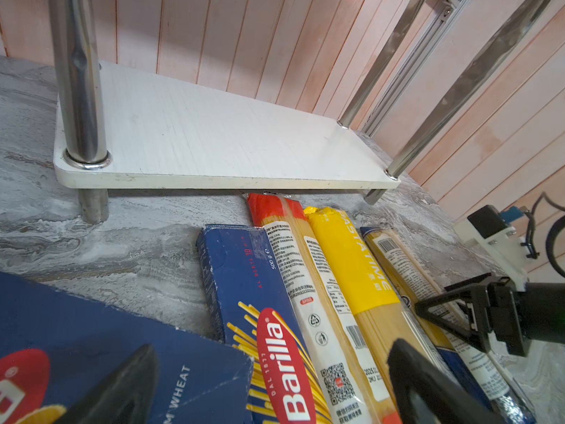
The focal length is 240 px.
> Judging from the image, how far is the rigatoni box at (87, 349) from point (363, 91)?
About 54.6 cm.
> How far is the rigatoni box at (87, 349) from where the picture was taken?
The rigatoni box at (87, 349) sits about 10.6 cm away.
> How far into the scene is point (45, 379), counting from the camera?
About 9.5 cm from the camera.
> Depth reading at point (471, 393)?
About 25.7 cm from the camera.
